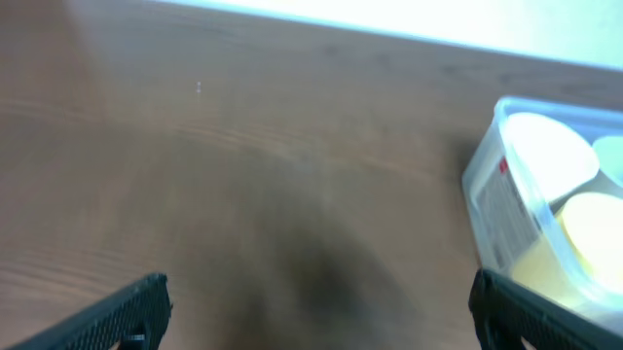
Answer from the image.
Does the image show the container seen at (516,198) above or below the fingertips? above
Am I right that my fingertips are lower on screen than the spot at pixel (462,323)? no
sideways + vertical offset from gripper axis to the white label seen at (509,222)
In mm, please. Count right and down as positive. (+145, +61)
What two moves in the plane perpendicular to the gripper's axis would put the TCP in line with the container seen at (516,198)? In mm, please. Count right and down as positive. (+145, +41)
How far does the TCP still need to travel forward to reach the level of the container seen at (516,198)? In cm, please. 12.4
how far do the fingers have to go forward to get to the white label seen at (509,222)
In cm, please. 12.3
